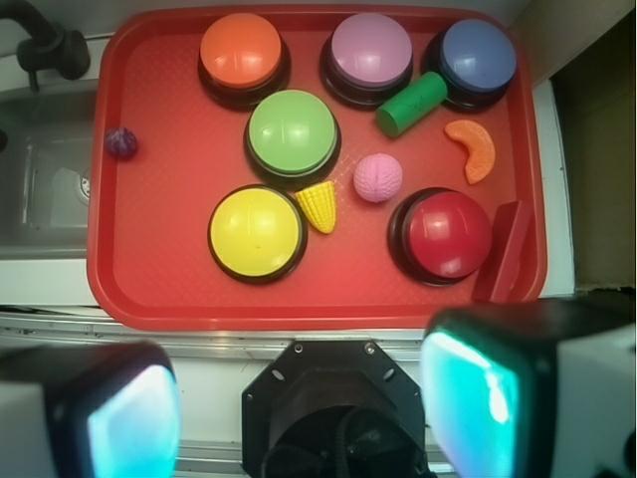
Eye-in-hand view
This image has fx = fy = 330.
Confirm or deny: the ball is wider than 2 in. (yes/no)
No
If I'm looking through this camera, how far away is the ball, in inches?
11 in
